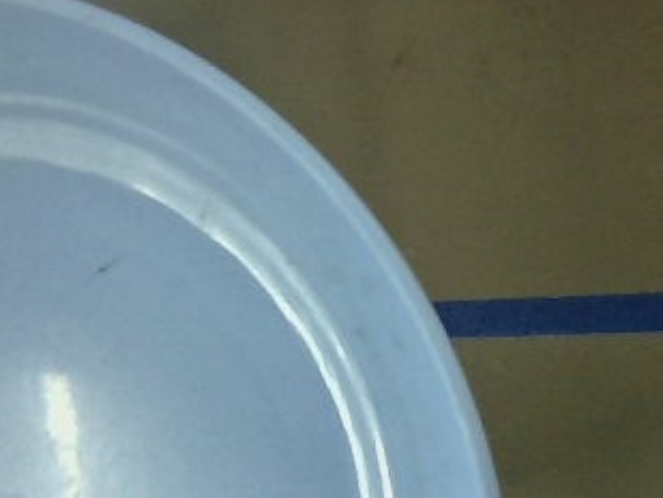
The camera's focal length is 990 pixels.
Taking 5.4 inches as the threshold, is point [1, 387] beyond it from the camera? yes
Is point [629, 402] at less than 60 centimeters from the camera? yes
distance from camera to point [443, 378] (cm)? Roughly 16.7 centimeters from the viewpoint.
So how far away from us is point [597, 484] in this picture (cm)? That's 24.8 centimeters.
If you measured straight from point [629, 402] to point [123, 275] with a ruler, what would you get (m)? Around 0.131 meters.
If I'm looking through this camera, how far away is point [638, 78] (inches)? Maybe 9.0 inches.
